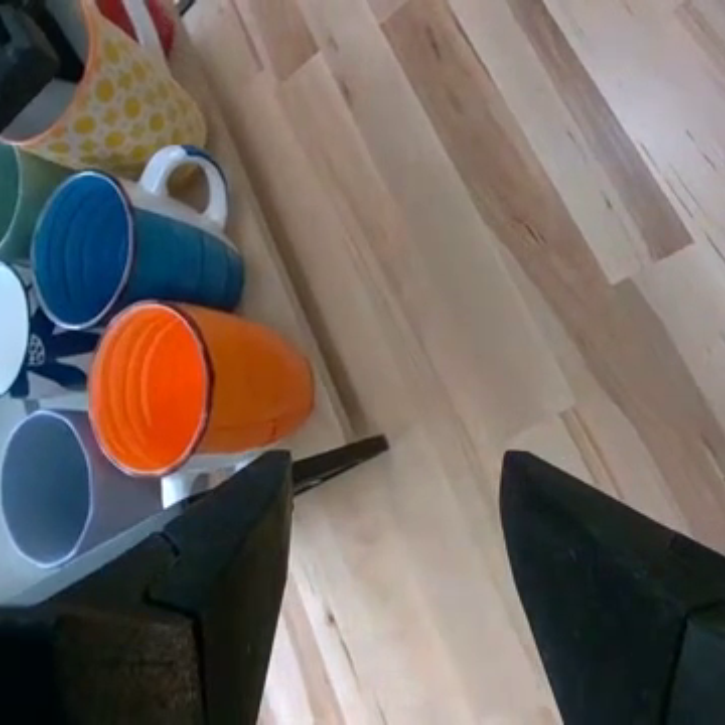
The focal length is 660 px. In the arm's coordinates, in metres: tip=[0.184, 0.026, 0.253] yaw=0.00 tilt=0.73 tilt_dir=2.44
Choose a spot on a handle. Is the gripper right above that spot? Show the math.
Handle: at (174, 158)
Going straight down, the gripper lands at: (664, 448)
Offset right in the picture ≈ -0.214 m
Offset up in the picture ≈ 0.157 m
Picture right, in the arm's axes = (cos(yaw), sin(yaw)) = (cos(0.00), sin(0.00)) = (1.000, 0.000)
Picture up, in the arm's axes = (-sin(yaw), cos(yaw)) = (0.000, 1.000)
Move = offset right × picture right + offset up × picture up = -0.214 × (1.000, 0.000) + 0.157 × (0.000, 1.000) = (-0.214, 0.157) m
Goal = tip + move = (0.184, 0.026) + (-0.214, 0.157) = (-0.030, 0.183) m
Length of the move = √((-0.214)² + 0.157²) = 0.265 m
Lined up (within 0.02 m)? 0.265 ≥ 0.02, so no
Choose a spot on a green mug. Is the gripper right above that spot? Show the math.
Green mug: at (5, 182)
Going straight down, the gripper lands at: (664, 448)
Offset right in the picture ≈ -0.365 m
Offset up in the picture ≈ 0.174 m
Picture right, in the arm's axes = (cos(yaw), sin(yaw)) = (cos(0.00), sin(0.00)) = (1.000, 0.000)
Picture up, in the arm's axes = (-sin(yaw), cos(yaw)) = (0.000, 1.000)
Move = offset right × picture right + offset up × picture up = -0.365 × (1.000, 0.000) + 0.174 × (0.000, 1.000) = (-0.365, 0.174) m
Goal = tip + move = (0.184, 0.026) + (-0.365, 0.174) = (-0.181, 0.200) m
Length of the move = √((-0.365)² + 0.174²) = 0.404 m
Lined up (within 0.02 m)? 0.404 ≥ 0.02, so no
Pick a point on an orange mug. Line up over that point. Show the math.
Orange mug: at (166, 381)
Going straight down, the gripper lands at: (664, 448)
Offset right in the picture ≈ -0.235 m
Offset up in the picture ≈ 0.038 m
Picture right, in the arm's axes = (cos(yaw), sin(yaw)) = (cos(0.00), sin(0.00)) = (1.000, 0.000)
Picture up, in the arm's axes = (-sin(yaw), cos(yaw)) = (0.000, 1.000)
Move = offset right × picture right + offset up × picture up = -0.235 × (1.000, 0.000) + 0.038 × (0.000, 1.000) = (-0.235, 0.038) m
Goal = tip + move = (0.184, 0.026) + (-0.235, 0.038) = (-0.051, 0.064) m
Length of the move = √((-0.235)² + 0.038²) = 0.238 m
Lined up to begin with (within 0.02 m)? 0.238 ≥ 0.02, so no
